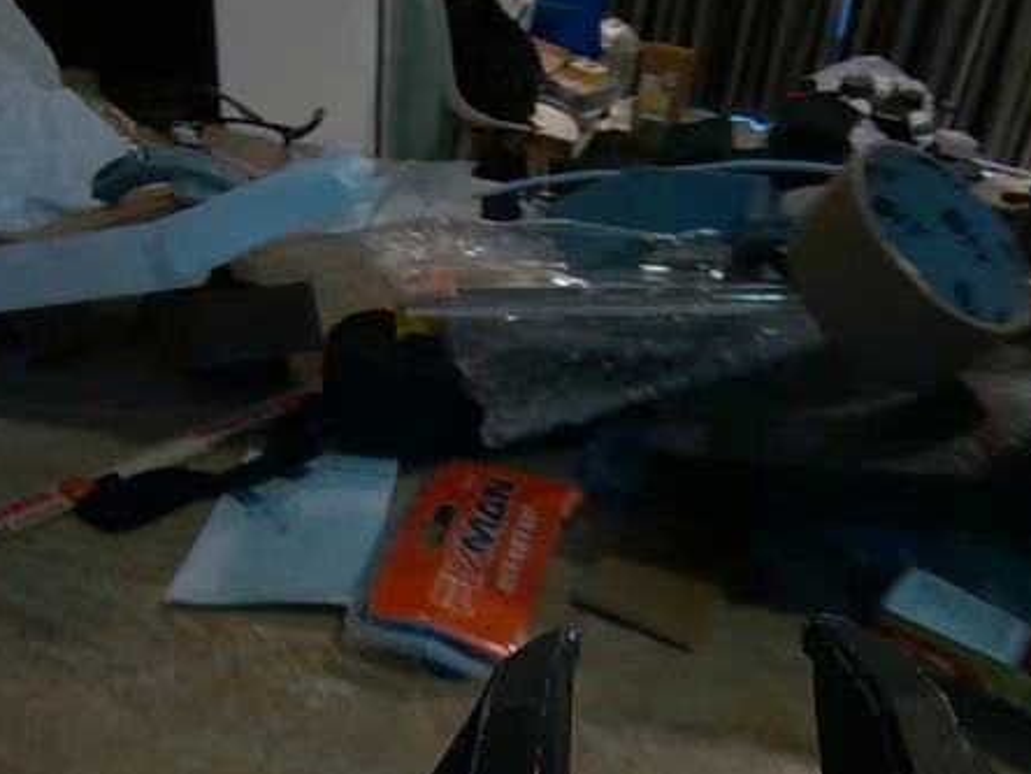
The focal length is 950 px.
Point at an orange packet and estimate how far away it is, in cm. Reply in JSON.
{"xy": [470, 561], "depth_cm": 26.5}
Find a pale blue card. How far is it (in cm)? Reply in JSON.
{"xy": [293, 533], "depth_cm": 27.2}
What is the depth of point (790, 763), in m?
0.227
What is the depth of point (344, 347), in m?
0.321
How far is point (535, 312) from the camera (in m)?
0.299
